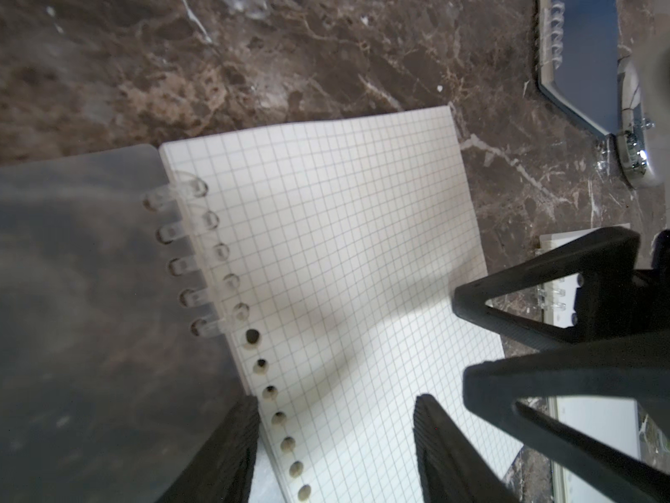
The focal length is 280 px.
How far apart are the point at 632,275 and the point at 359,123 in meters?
0.14

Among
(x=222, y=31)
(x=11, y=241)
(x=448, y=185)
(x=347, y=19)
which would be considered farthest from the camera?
(x=448, y=185)

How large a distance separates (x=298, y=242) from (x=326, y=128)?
47mm

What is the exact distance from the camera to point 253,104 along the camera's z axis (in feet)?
0.34

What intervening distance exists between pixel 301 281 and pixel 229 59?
0.08 metres

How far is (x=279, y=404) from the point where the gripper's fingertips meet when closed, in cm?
2.2

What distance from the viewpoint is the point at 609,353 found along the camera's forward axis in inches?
3.06

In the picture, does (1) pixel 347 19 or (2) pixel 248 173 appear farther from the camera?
(1) pixel 347 19

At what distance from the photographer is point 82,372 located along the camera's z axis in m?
0.08

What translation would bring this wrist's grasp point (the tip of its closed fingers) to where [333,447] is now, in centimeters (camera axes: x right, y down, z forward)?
(-0.1, 2.4, 1.9)

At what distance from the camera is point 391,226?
13.4cm

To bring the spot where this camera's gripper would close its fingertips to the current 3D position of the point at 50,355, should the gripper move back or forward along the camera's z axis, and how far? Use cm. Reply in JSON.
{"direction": "back", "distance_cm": 2.1}

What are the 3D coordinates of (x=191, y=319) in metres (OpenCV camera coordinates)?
(-0.047, 0.021, 0.092)

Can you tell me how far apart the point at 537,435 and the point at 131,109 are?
0.513 feet

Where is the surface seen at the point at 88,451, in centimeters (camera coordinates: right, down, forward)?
(-6.8, 5.2, 7.8)

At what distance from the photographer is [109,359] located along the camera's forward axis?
0.266ft

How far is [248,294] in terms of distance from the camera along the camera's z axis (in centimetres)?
9.9

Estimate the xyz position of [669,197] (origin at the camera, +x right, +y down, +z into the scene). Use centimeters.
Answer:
(51.1, -7.7, 42.9)

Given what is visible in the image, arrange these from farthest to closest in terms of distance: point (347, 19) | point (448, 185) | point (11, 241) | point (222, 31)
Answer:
point (448, 185), point (347, 19), point (222, 31), point (11, 241)

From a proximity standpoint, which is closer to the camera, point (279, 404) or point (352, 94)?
point (279, 404)

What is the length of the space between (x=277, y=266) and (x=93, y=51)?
80mm

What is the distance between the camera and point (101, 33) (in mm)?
81

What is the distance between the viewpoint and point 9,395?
0.07m

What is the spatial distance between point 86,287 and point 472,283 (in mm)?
157

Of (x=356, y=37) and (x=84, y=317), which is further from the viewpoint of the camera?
(x=356, y=37)

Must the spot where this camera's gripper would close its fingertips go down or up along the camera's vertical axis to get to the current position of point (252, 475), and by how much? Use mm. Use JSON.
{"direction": "down", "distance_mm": 18}

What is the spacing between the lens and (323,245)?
115 mm
